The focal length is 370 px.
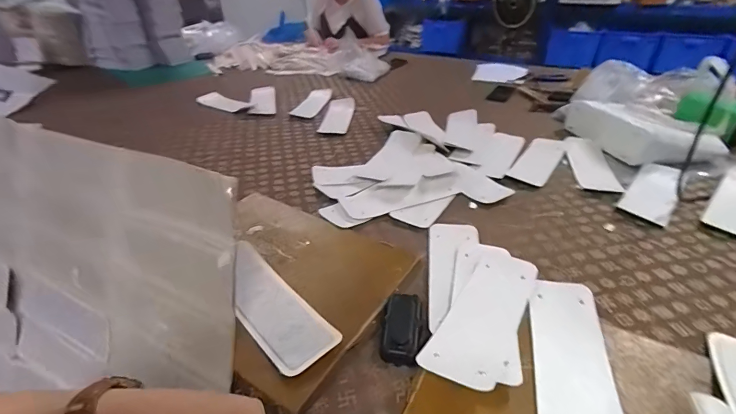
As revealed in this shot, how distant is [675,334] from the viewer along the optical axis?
49.6 centimetres

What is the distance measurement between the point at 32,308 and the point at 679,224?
3.900 ft

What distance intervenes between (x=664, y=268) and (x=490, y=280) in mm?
304

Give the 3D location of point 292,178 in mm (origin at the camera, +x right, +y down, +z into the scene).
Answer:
(-182, -70, 888)

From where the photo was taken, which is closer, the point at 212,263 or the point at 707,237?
the point at 212,263

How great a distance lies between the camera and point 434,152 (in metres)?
0.951

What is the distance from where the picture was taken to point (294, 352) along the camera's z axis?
45.9 cm

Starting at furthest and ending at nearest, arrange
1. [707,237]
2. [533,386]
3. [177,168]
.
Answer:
[707,237] > [177,168] > [533,386]

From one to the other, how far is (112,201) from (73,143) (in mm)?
142

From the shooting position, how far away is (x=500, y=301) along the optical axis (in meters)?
0.529

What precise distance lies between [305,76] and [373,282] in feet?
4.478

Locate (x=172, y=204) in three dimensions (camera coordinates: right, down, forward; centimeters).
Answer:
(-24.7, -0.3, 46.6)

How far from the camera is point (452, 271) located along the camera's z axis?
1.927 ft

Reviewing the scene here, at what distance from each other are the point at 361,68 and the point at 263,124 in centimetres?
58.3

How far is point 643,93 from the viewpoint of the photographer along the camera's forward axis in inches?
46.82

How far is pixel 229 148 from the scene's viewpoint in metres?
1.036

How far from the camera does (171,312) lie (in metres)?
0.489

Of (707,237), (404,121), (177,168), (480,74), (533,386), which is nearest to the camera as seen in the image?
(533,386)

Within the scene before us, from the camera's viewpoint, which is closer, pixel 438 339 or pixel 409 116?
pixel 438 339

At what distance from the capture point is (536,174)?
34.72 inches

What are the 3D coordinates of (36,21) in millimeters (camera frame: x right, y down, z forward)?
(-1440, -806, 1601)

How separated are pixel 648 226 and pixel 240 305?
0.752 metres

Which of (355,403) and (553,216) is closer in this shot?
(355,403)
